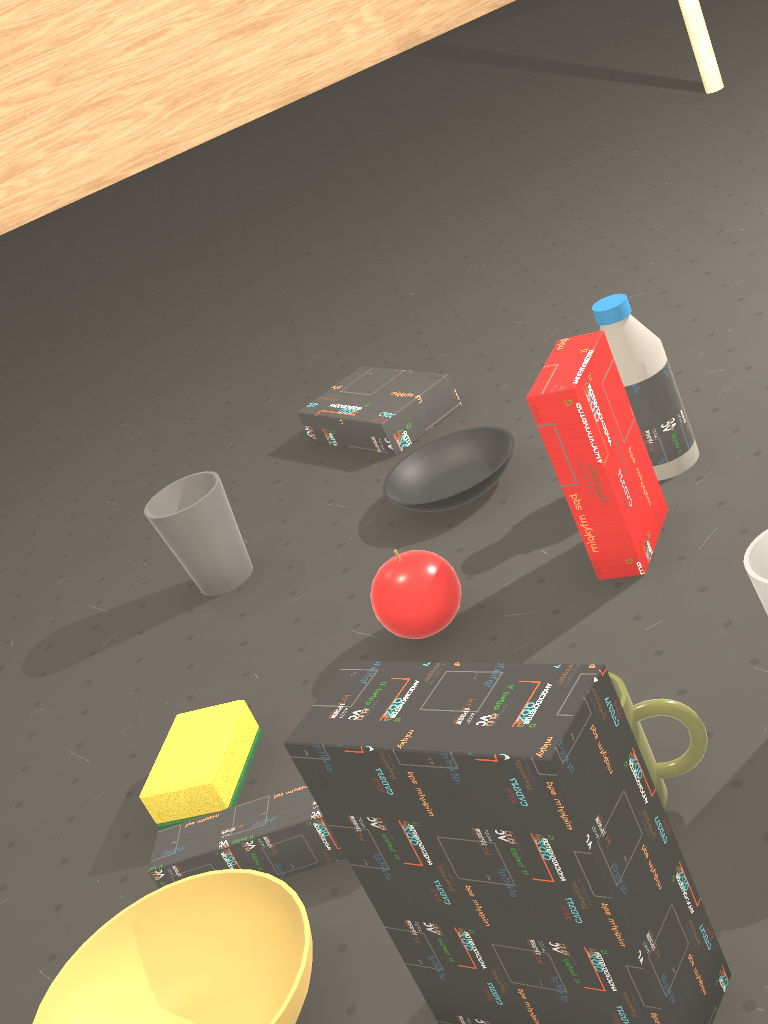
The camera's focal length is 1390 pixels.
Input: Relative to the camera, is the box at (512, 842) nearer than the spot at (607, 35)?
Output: yes
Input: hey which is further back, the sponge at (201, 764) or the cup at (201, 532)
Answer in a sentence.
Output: The cup is the more distant one.
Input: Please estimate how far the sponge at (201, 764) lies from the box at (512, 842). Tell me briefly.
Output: Roughly 43.9 cm in a straight line.
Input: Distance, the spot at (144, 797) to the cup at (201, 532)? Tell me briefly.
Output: 33.6 cm or so.
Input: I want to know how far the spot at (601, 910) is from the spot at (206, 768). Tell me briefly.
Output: Somewhere around 45.1 cm.
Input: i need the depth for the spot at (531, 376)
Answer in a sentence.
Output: I'd say 149.8 cm.
